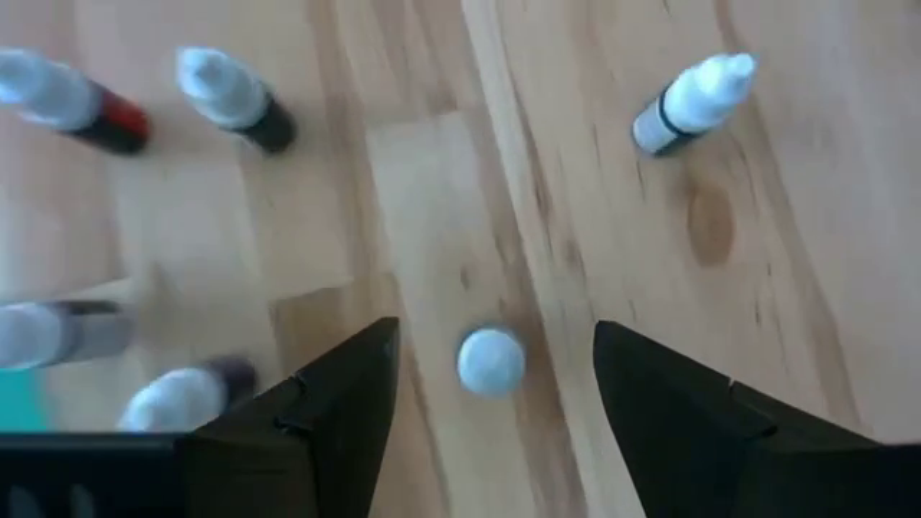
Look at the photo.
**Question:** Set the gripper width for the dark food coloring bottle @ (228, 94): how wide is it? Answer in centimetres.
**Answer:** 1.7 centimetres

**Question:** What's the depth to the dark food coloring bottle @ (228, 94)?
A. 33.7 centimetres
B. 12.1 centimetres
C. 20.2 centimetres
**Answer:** B

